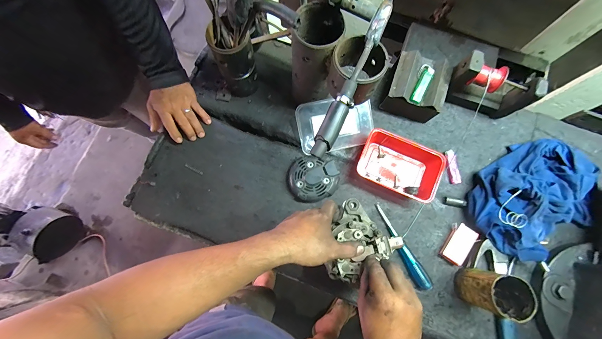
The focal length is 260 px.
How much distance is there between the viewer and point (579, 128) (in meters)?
0.640

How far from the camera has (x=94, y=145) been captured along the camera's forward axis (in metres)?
1.420

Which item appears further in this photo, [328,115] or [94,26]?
[94,26]

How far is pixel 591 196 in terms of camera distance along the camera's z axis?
576mm

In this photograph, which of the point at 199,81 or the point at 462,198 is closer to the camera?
the point at 462,198

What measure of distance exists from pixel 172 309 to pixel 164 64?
19.39 inches

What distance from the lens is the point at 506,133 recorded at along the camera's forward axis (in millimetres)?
620

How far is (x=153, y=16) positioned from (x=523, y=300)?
88.3 cm

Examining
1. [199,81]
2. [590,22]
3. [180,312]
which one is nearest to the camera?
[180,312]

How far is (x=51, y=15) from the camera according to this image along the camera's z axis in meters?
0.517

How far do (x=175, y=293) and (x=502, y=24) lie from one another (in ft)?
7.801

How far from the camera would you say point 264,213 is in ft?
1.921

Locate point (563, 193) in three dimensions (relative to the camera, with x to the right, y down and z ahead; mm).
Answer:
(542, 50, 527)

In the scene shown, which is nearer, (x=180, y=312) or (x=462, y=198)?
(x=180, y=312)

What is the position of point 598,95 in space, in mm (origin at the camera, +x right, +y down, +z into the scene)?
(760, -190, 652)

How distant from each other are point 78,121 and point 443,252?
2.113 m

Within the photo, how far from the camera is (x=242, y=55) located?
0.488 metres

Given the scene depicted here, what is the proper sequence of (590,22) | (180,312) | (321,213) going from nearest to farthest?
(180,312)
(321,213)
(590,22)

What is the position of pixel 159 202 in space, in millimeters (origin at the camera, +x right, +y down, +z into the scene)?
(-324, 75, 583)

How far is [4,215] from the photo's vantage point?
1080 millimetres

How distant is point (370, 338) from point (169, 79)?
0.633 meters

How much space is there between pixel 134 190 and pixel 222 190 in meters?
0.195

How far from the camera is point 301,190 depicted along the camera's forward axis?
1.877 feet
